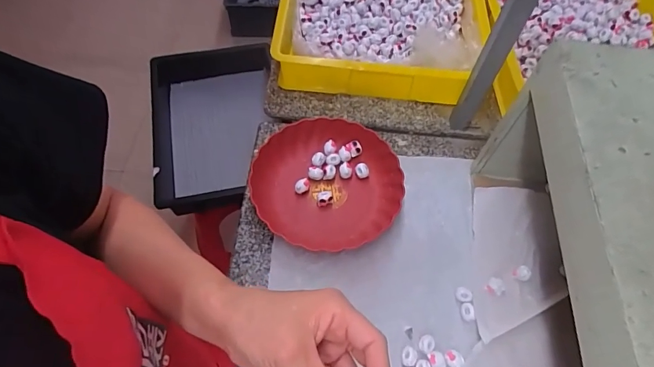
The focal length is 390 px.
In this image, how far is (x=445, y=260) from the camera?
63.2cm

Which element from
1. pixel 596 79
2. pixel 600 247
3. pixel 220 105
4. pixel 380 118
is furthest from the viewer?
pixel 220 105

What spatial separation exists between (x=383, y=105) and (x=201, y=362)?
0.565 metres

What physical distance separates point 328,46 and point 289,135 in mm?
234

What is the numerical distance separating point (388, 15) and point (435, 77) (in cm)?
25.4

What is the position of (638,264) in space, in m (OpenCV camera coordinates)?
(0.259, 0.067, 0.326)

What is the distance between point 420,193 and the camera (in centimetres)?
69.7

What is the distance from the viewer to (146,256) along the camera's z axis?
323mm

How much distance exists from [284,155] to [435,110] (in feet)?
1.041

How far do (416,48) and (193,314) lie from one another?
655 mm

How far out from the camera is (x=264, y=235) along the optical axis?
24.99 inches

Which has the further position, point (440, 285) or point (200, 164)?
point (200, 164)

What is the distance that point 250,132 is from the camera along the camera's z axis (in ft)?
3.896

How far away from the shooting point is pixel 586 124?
1.302ft

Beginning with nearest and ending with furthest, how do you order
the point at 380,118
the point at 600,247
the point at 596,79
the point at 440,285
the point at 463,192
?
the point at 600,247 < the point at 596,79 < the point at 440,285 < the point at 463,192 < the point at 380,118

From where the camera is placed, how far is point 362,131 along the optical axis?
0.704 m

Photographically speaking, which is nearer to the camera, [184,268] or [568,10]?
[184,268]

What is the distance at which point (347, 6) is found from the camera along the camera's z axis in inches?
35.37

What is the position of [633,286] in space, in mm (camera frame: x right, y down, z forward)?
(248, 84, 317)

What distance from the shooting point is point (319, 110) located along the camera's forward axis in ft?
2.529

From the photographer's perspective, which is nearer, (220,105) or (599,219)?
(599,219)

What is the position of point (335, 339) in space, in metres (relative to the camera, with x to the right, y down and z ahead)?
(0.006, 0.104, 0.261)

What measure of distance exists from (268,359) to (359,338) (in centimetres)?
5.8
